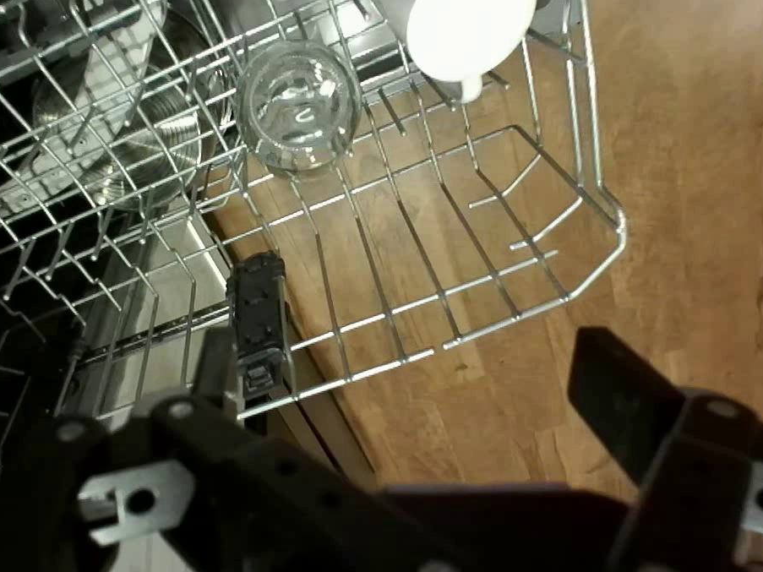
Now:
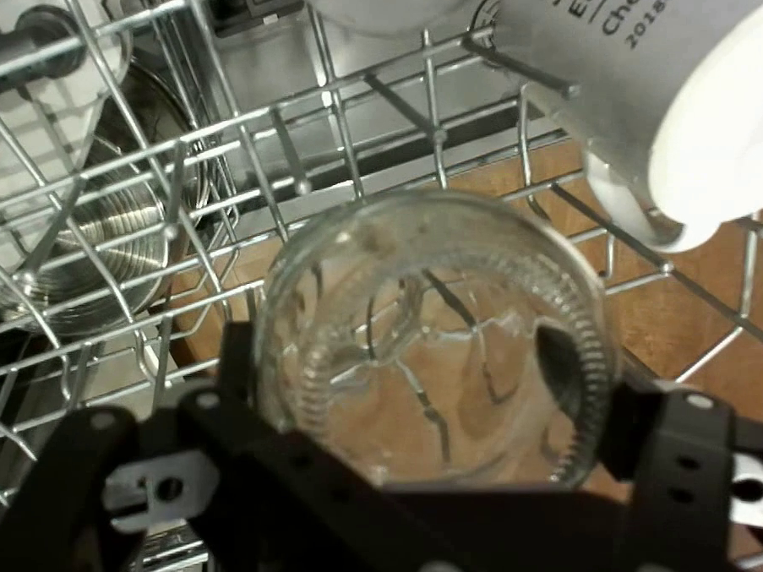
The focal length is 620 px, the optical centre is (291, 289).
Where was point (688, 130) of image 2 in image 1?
[422, 31]
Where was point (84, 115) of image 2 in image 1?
[143, 47]
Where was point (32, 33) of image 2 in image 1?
[114, 4]
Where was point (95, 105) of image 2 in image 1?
[148, 41]
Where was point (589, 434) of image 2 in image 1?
moved
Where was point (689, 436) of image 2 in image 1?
on the gripper
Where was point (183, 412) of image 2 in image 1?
on the gripper
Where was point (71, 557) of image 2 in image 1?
on the gripper
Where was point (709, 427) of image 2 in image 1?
on the gripper
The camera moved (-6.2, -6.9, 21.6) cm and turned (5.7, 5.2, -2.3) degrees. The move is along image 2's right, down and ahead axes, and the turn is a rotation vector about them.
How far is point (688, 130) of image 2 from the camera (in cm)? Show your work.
In image 1: (422, 31)
Lens distortion: small
With the camera's turn undone = (422, 31) rotated by (-5.7, -5.2, 2.3) degrees = (369, 108)
Disparity in x = 369 - 688 = -319 px
Pixels from centre = 369 - 291 = 78 px
Depth = (focal length · move right - pixels from centre · move ahead) / disparity = (620 · (-6.2) - 78 · 21.6) / (-319) = (-3844 - 1684.8) / (-319) = -5528.8 / (-319) = 17.3 cm
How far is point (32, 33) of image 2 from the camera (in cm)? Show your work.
In image 1: (114, 4)
Lens distortion: small
With the camera's turn undone = (114, 4) rotated by (-5.7, -5.2, 2.3) degrees = (70, 61)
Disparity in x = 70 - 32 = 38 px
Pixels from centre = 70 - 291 = -221 px
Depth = (focal length · move right - pixels from centre · move ahead) / disparity = (620 · (-6.2) - (-221) · 21.6) / 38 = (-3844 - (-4773.6)) / 38 = 929.6 / 38 = 24.5 cm
